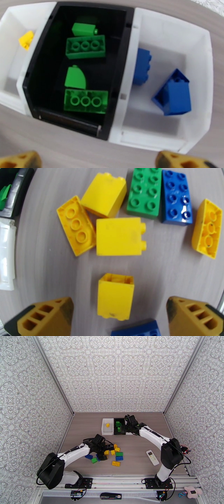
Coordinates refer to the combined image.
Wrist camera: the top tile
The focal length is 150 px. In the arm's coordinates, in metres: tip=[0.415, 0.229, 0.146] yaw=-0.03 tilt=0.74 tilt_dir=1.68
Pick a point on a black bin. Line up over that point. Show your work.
Black bin: pixel (66, 119)
Spot straight below the gripper: (112, 143)
Error right in the picture ≈ -0.059 m
Error up in the picture ≈ 0.033 m
Picture right, in the arm's axes = (cos(yaw), sin(yaw)) = (cos(-0.03), sin(-0.03)) = (1.000, -0.030)
Picture up, in the arm's axes = (-sin(yaw), cos(yaw)) = (0.030, 1.000)
Move = error right · picture right + error up · picture up = -0.059 · (1.000, -0.030) + 0.033 · (0.030, 1.000) = (-0.058, 0.035) m
New position = tip + move = (0.415, 0.229) + (-0.058, 0.035) = (0.357, 0.264) m
Distance to move = √((-0.058)² + 0.035²) = 0.068 m
Lined up to begin with (within 0.02 m)? 0.068 ≥ 0.02, so no
